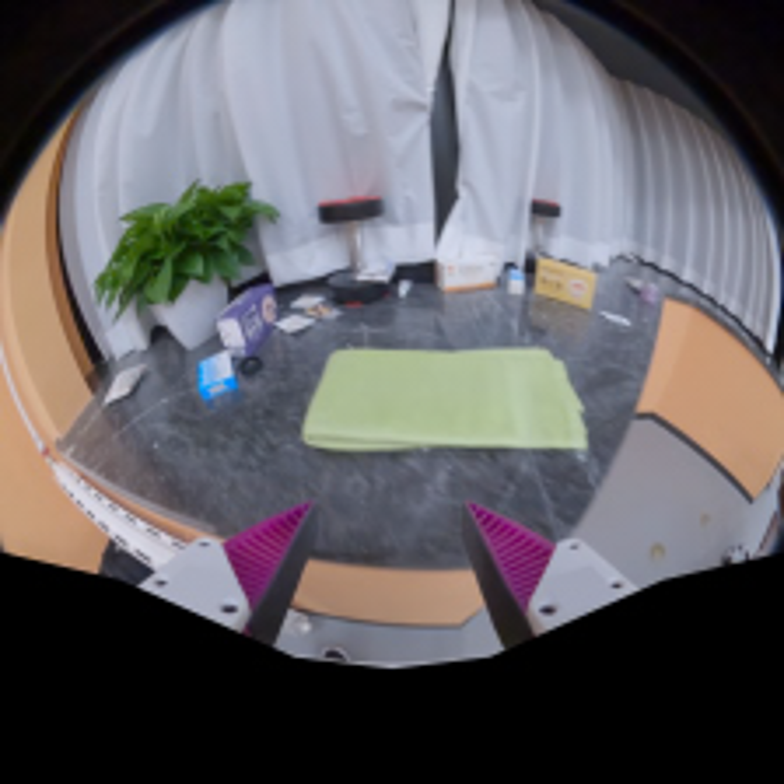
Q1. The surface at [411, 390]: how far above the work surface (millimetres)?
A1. 17 mm.

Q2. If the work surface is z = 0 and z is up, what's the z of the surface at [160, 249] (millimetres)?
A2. 277 mm.

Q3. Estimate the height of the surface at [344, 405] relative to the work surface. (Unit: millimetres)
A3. 18 mm.

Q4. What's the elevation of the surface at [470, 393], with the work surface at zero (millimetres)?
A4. 16 mm.

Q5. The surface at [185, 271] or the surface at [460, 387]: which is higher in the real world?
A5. The surface at [185, 271].

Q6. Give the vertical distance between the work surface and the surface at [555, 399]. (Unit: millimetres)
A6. 18 mm.

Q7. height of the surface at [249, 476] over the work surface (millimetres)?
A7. 0 mm.

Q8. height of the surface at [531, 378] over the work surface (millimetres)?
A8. 20 mm.

